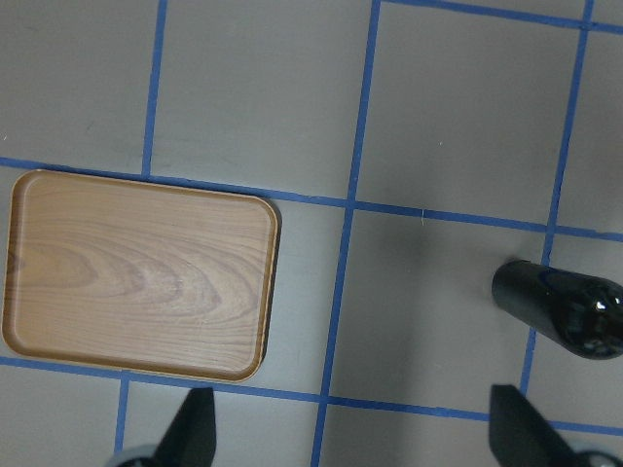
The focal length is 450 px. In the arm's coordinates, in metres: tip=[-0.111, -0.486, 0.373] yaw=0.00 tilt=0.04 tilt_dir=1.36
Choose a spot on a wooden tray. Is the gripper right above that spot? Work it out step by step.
Wooden tray: pixel (132, 274)
Where the gripper would land: (322, 262)
Error right in the picture ≈ -0.225 m
Error up in the picture ≈ -0.014 m
Picture right, in the arm's axes = (cos(yaw), sin(yaw)) = (cos(0.00), sin(0.00)) = (1.000, 0.000)
Picture up, in the arm's axes = (-sin(yaw), cos(yaw)) = (0.000, 1.000)
Move = error right * picture right + error up * picture up = -0.225 * (1.000, 0.000) + (-0.014) * (0.000, 1.000) = (-0.225, -0.014) m
New position = tip + move = (-0.111, -0.486) + (-0.225, -0.014) = (-0.336, -0.500) m
Distance to move = sqrt((-0.225)^2 + (-0.014)^2) = 0.225 m
Lined up (within 0.02 m)? 0.225 >= 0.02, so no
